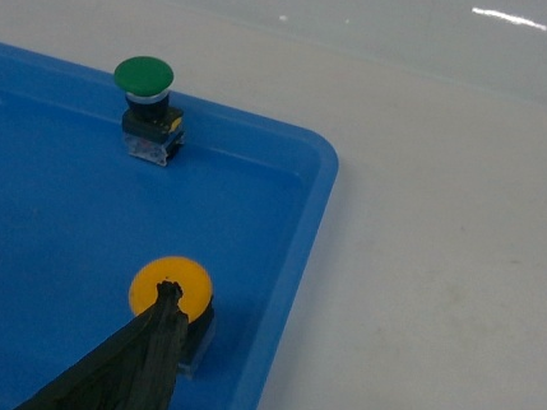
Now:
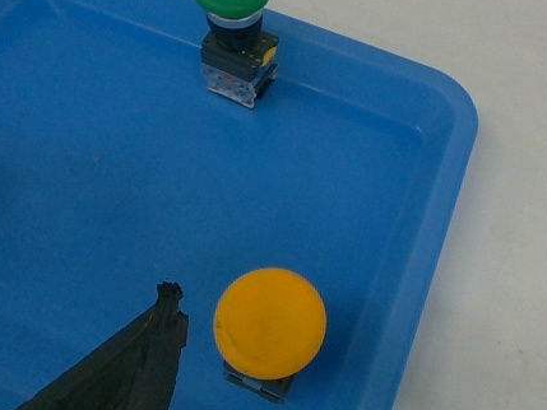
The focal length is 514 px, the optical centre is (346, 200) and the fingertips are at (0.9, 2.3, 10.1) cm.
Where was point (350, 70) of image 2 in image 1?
[242, 134]
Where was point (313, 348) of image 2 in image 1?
[201, 306]
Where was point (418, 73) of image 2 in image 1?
[293, 132]
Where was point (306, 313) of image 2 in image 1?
[197, 284]
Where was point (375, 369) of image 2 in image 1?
[258, 340]
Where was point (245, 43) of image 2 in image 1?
[156, 115]
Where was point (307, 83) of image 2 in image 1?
[210, 146]
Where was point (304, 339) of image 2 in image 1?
[194, 299]
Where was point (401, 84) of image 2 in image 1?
[280, 141]
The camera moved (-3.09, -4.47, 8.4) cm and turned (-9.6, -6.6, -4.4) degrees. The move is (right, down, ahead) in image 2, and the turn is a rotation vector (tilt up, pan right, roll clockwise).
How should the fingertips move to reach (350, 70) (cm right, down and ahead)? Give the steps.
In image 1: (242, 134)
Lens distortion: small
Without the rotation = (242, 134) rotated by (9.6, 6.6, 4.4) degrees = (309, 40)
Disparity in x = 309 - 350 = -41 px
Pixels from centre = 309 - 346 = -37 px
Depth = (focal length * move right - pixels from centre * move ahead) / disparity = (514 * (-3.09) - (-37) * 8.4) / (-41) = (-1588.26 - (-310.8)) / (-41) = -1277.46 / (-41) = 31.2 cm
Right of the camera = (x - centre x) * depth / focal length = (350 - 346) * 31.2 / 514 = 0.2 cm
Down from the camera = (y - centre y) * depth / focal length = (70 - 200) * 31.2 / 514 = -7.9 cm
From the fingertips = (right, down, depth) - fingertips = (0.2, -7.9, 31.2) - (0.9, 2.3, 10.1) = (-0.7, -10.2, 21.1) cm
Would closing now pinch that exact spot? no
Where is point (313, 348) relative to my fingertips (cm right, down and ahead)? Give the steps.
In image 1: (201, 306)
Lens distortion: small
Without the rotation = (201, 306) rotated by (9.6, 6.6, 4.4) degrees = (261, 208)
Disparity in y = 208 - 348 = -140 px
Pixels from centre = 208 - 200 = 8 px
Depth = (focal length * move down - pixels from centre * move ahead) / disparity = (514 * (-4.47) - 8 * 8.4) / (-140) = (-2297.58 - 67.2) / (-140) = -2364.78 / (-140) = 16.9 cm
Right of the camera = (x - centre x) * depth / focal length = (313 - 346) * 16.9 / 514 = -1.1 cm
Down from the camera = (y - centre y) * depth / focal length = (348 - 200) * 16.9 / 514 = 4.9 cm
From the fingertips = (right, down, depth) - fingertips = (-1.1, 4.9, 16.9) - (0.9, 2.3, 10.1) = (-2.0, 2.6, 6.8) cm
Would closing now pinch that exact spot? no
